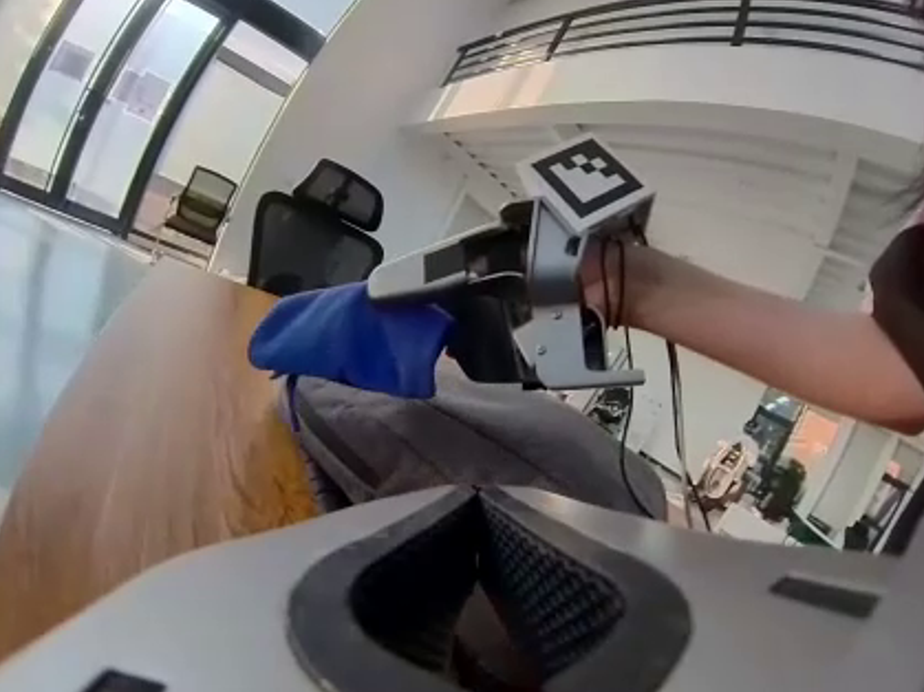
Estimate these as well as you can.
Would you mind estimating how wide the cloth at pixel x=331, y=336 is (m)?
0.070
From this vantage point, how far off is the cloth at pixel x=331, y=336 (m)?
0.220
